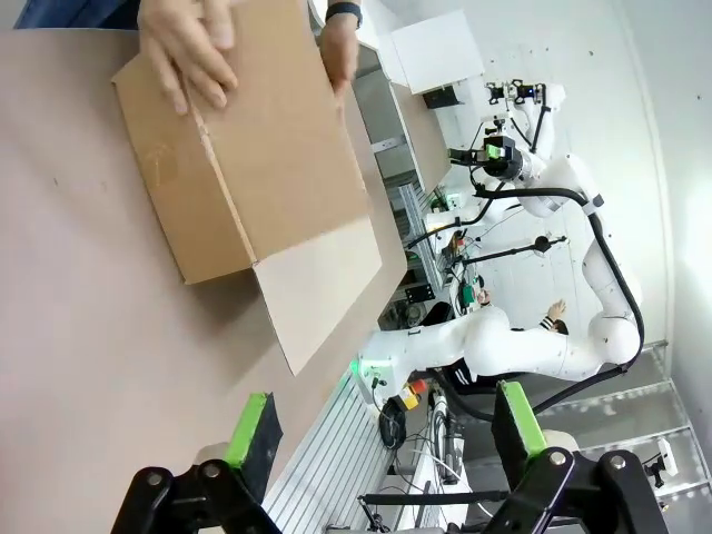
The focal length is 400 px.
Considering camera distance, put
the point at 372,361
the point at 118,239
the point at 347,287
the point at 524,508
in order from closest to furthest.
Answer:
the point at 524,508 → the point at 118,239 → the point at 347,287 → the point at 372,361

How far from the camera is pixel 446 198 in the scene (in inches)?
99.09

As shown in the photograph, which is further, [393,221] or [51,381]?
[393,221]

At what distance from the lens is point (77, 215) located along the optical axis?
11.92 inches

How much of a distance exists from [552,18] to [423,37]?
4.404 feet

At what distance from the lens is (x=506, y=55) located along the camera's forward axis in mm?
2637

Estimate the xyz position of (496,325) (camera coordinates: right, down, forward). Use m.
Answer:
(0.344, 0.128, 0.945)

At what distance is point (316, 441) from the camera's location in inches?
33.04

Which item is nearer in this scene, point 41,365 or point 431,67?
point 41,365

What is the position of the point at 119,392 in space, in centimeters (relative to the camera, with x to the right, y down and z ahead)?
(-21.5, 10.8, 31.3)

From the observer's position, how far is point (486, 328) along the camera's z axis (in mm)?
942

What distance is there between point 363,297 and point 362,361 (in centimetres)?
27.8

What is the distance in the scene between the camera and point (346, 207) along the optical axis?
0.359 meters

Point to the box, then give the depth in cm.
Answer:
(279, 167), 34.7 cm

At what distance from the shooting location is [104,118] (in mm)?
338

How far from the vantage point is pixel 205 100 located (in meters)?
0.327

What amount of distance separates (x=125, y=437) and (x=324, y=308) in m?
0.279

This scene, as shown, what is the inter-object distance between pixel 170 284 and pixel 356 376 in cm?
71.7
